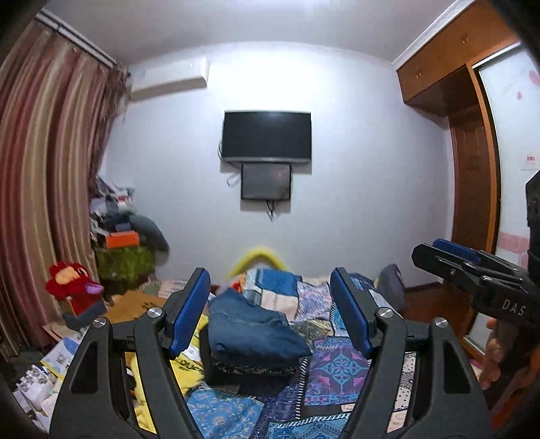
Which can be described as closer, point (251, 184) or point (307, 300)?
point (307, 300)

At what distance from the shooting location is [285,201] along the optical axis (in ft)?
5.61

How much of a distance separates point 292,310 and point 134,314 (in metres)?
0.70

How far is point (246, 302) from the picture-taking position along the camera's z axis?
0.60m

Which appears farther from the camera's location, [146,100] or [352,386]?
[146,100]

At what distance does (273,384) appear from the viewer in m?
0.42

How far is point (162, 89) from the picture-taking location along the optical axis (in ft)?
5.07

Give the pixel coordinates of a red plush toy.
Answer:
(72, 287)

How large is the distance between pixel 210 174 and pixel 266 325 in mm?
1433

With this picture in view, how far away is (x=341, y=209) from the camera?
5.653 ft

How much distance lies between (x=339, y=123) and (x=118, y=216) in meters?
2.00

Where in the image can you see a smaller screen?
(266, 182)

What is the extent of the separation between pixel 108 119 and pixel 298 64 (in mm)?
1969

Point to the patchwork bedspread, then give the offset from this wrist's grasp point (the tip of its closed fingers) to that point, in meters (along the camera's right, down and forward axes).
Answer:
[337,371], offset (0.179, 0.372, 0.289)

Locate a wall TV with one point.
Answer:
[266,136]

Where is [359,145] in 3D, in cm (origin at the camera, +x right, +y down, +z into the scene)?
(80.1, -66.0, 166.8)

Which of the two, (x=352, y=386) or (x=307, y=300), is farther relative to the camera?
(x=307, y=300)

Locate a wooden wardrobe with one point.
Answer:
(473, 168)

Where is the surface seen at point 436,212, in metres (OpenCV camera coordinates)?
(1.825, -0.068, 1.741)

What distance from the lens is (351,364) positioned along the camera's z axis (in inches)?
17.15

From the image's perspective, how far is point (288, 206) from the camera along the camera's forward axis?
5.624 ft

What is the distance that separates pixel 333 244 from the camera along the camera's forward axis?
1.75 m
